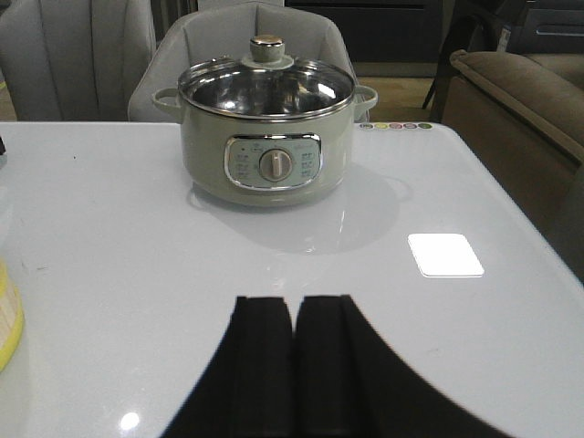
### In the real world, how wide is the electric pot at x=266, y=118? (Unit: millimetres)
My estimate is 250 mm.

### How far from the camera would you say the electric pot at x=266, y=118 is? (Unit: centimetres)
The electric pot at x=266, y=118 sits about 51.8 cm away.

